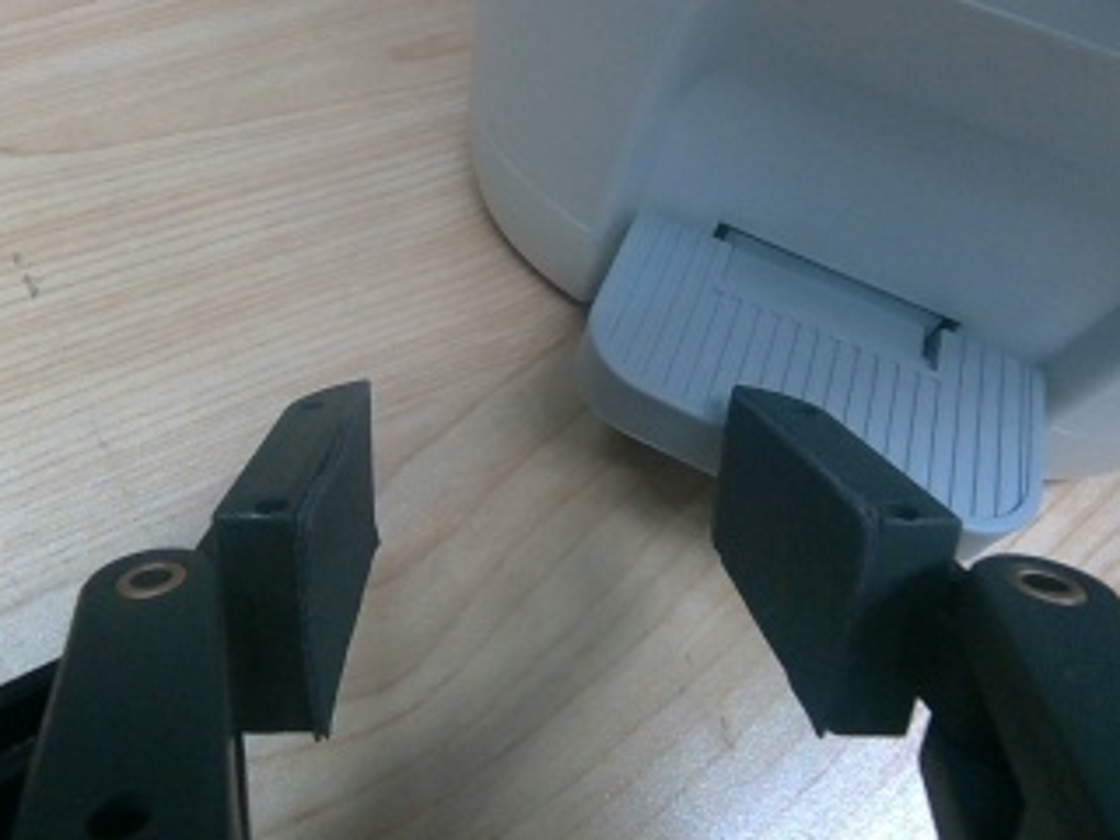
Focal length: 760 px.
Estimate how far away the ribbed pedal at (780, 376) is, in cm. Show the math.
Real size ≈ 6.8 cm
Endpoints: (595, 301), (1042, 484)
Size in pixels = √((1042 - 595)² + (484 - 301)²) = 483 px
Depth = focal length × real size / size in pixels = 760 × 6.8 / 483 = 10.7 cm
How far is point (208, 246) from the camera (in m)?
0.149
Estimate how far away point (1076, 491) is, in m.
0.141
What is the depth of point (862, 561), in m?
0.071
